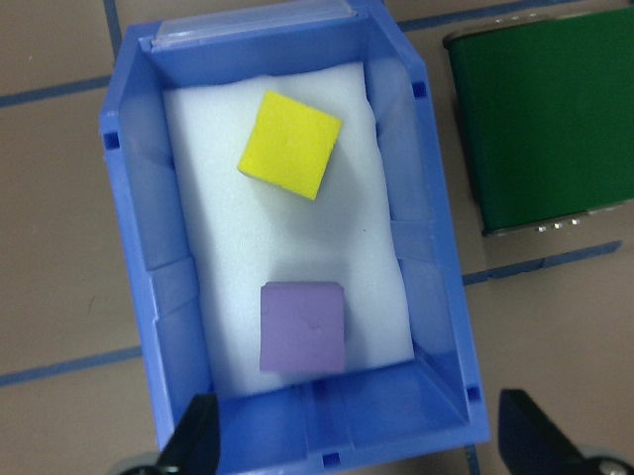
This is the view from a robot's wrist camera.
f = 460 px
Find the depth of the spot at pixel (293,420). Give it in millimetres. 339 millimetres
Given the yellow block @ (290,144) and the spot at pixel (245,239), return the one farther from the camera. the spot at pixel (245,239)
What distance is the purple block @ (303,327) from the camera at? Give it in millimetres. 332 millimetres
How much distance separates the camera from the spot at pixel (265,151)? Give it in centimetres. 33.3 centimetres
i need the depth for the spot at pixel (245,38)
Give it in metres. 0.340 metres
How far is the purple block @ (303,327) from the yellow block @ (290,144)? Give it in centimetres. 13.3 centimetres
